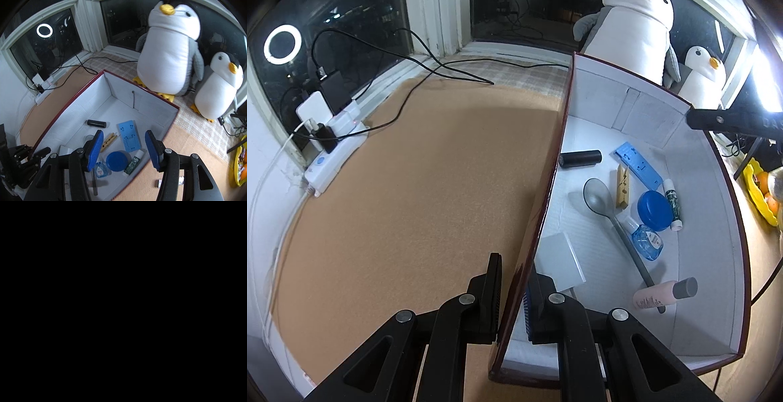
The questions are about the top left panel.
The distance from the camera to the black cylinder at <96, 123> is 9.5 inches.
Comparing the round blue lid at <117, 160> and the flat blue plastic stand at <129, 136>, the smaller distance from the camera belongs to the round blue lid.
